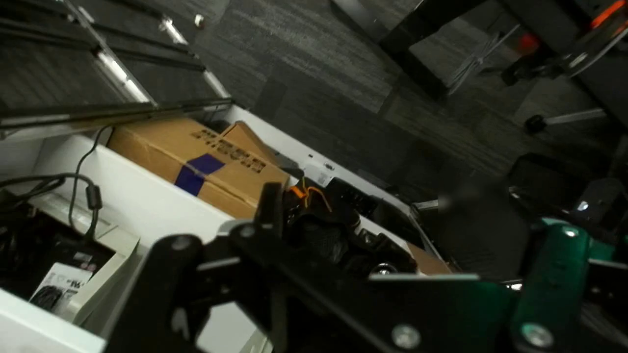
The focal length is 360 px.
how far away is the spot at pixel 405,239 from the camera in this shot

The depth of the spot at pixel 405,239 is 1.15 m.

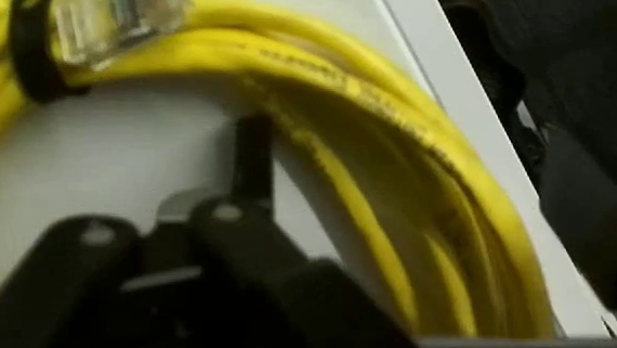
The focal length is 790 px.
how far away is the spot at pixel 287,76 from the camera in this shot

The depth of the spot at pixel 287,76 is 0.15 m.

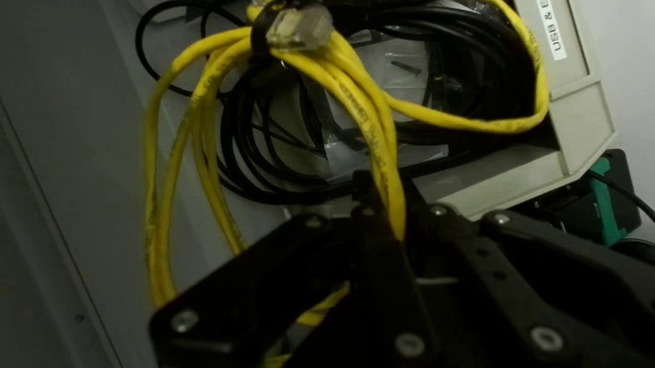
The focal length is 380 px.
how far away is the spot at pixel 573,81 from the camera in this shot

The depth of the spot at pixel 573,81 is 0.25 m.

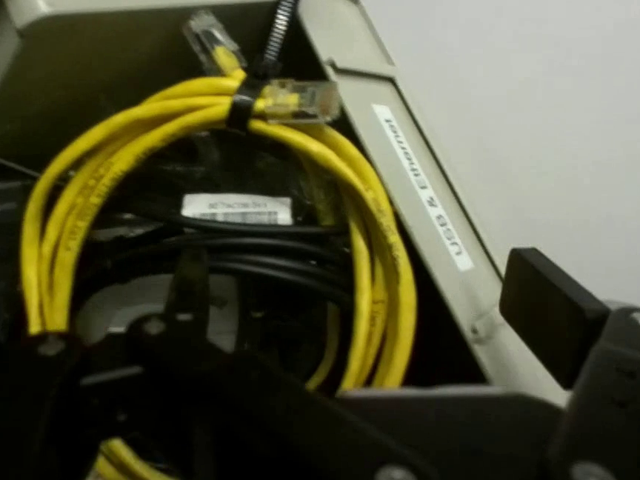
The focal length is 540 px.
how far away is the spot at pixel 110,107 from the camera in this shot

The depth of the spot at pixel 110,107 is 0.22 m.

